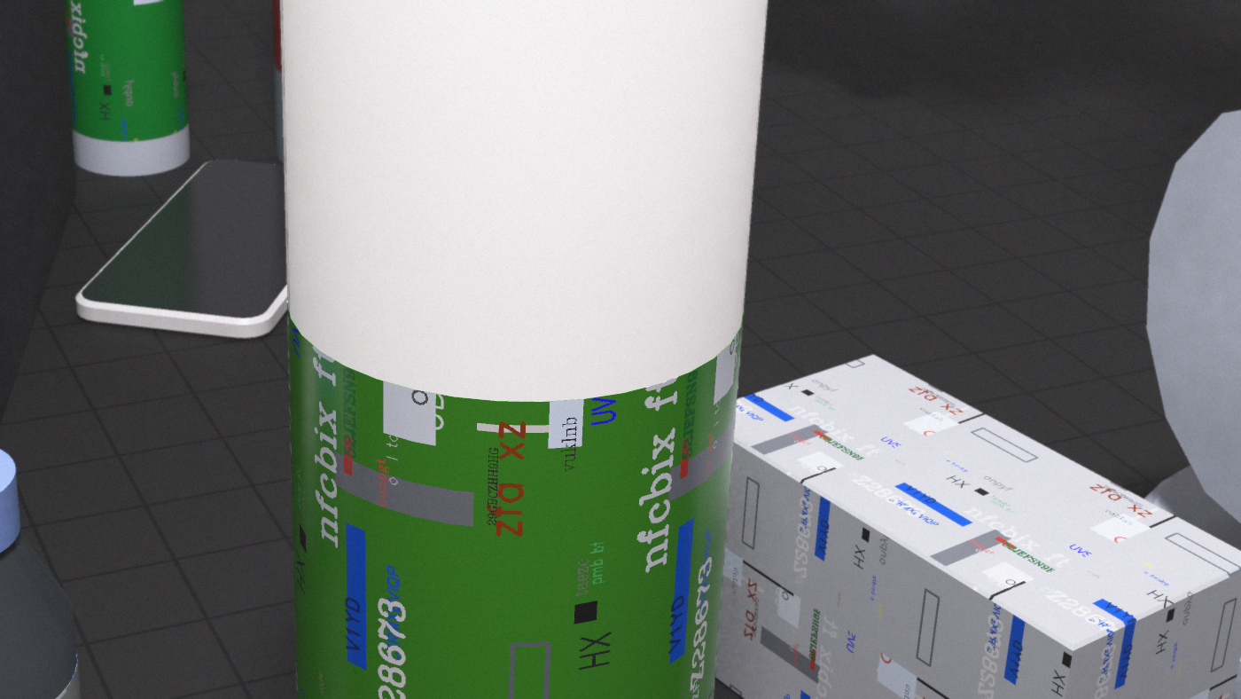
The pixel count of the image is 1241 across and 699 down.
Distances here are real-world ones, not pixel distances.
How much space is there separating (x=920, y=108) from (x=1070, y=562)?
53.2 centimetres

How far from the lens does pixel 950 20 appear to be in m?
1.127

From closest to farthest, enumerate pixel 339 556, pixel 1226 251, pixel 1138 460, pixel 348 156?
pixel 348 156 < pixel 339 556 < pixel 1226 251 < pixel 1138 460

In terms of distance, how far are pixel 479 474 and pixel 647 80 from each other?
3.06 inches

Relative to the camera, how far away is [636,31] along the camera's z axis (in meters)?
0.350

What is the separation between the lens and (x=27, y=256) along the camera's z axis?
734 millimetres

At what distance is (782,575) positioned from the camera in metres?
0.537

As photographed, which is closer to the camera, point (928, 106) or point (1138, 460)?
point (1138, 460)

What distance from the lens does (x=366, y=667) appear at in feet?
1.340

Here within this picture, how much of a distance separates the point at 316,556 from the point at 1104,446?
364 mm

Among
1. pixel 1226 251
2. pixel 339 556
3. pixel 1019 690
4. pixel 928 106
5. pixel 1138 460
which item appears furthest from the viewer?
pixel 928 106

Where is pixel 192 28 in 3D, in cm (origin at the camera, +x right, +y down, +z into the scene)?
(-21.2, -15.9, 105.6)

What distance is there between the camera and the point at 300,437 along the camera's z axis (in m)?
0.406

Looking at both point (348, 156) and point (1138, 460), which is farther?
point (1138, 460)

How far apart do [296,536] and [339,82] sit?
0.337 feet

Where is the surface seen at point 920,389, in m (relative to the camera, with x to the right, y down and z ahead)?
(0.080, 0.011, 0.569)

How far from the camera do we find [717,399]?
1.313ft

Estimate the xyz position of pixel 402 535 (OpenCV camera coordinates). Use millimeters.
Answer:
(-40, 34, 391)

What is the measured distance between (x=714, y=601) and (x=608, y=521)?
0.154 feet

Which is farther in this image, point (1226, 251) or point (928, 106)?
point (928, 106)

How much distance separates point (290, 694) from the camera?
1.825ft

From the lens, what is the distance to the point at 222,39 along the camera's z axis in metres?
1.043

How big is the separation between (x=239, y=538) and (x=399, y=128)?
11.54 inches
